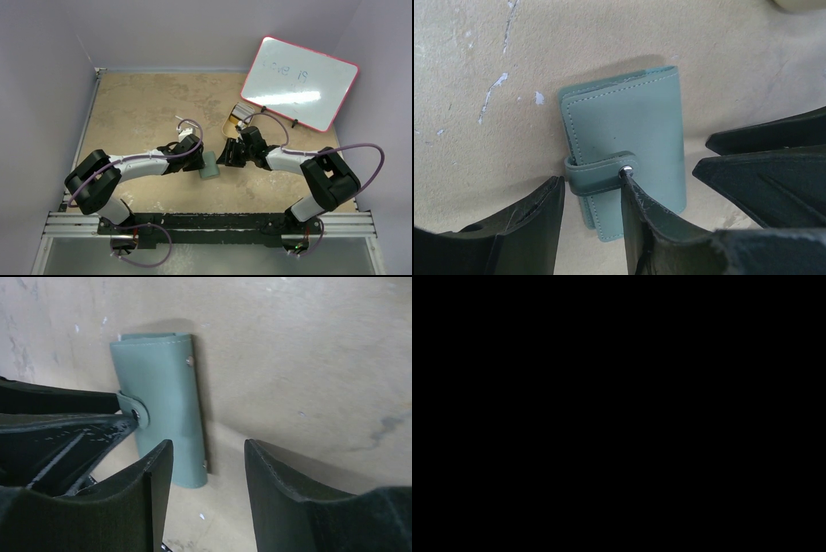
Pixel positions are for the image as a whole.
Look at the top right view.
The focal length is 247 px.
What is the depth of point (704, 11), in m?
0.16
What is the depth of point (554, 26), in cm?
13.0
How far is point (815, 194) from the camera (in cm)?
12.1
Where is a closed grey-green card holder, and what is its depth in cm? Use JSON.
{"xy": [633, 131], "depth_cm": 14.9}
